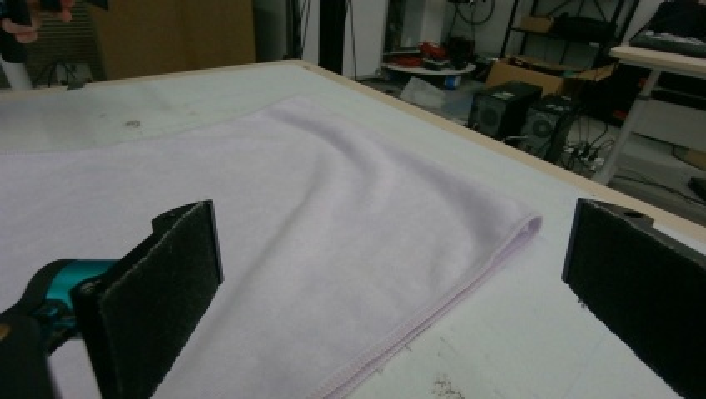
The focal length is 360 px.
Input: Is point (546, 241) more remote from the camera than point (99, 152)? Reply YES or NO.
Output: NO.
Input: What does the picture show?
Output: A robot gripper's two black jaws are held over a pale cloth on a white table, with a cluttered room behind.
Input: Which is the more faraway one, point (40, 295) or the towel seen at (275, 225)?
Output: The towel seen at (275, 225).
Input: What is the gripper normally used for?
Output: Grasping and holding objects.
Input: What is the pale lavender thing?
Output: It is a folded cloth, possibly a towel.
